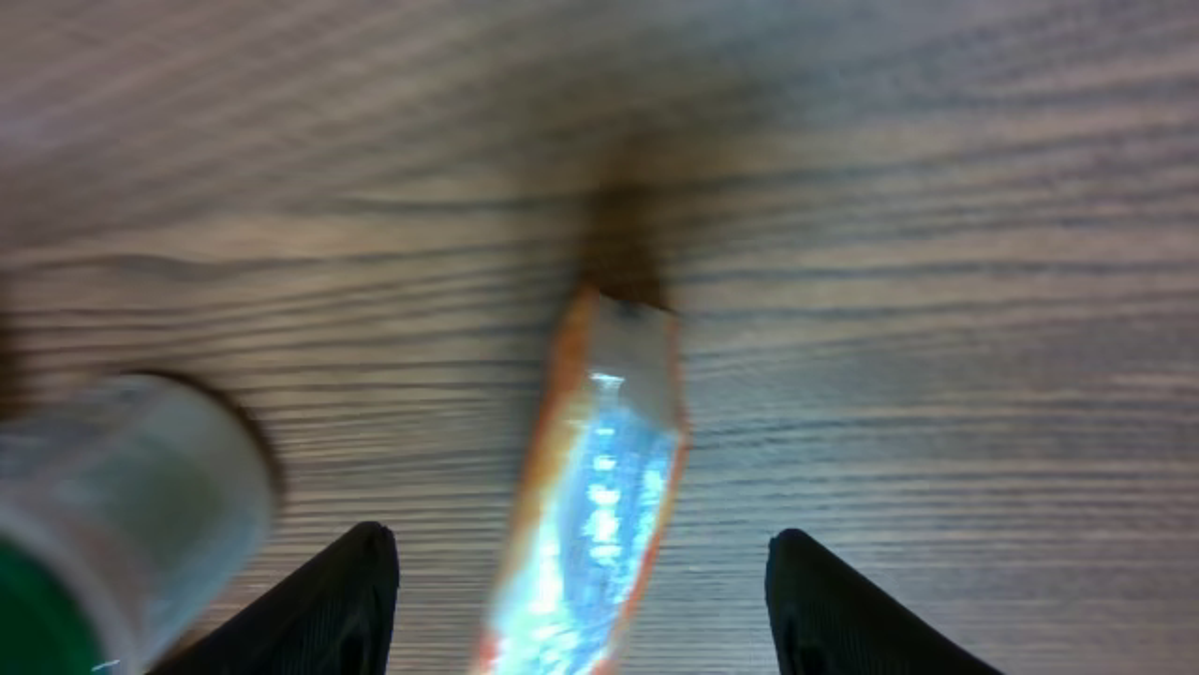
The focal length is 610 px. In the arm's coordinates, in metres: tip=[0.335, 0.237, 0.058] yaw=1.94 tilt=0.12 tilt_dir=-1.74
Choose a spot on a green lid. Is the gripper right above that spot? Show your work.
Green lid: at (47, 640)
Spot straight below the gripper: (600, 512)
Offset right in the image ≈ -0.103 m
Offset up in the image ≈ -0.027 m
Image right, in the arm's axes = (cos(yaw), sin(yaw)) = (cos(1.94), sin(1.94)) = (-0.361, 0.933)
Image up, in the arm's axes = (-sin(yaw), cos(yaw)) = (-0.933, -0.361)
Move = offset right × image right + offset up × image up = -0.103 × (-0.361, 0.933) + (-0.027) × (-0.933, -0.361) = (0.062, -0.086) m
Goal = tip + move = (0.335, 0.237) + (0.062, -0.086) = (0.397, 0.151) m
Distance to move = √(0.062² + (-0.086)²) = 0.106 m
Lined up (within 0.02 m)? 0.106 ≥ 0.02, so no
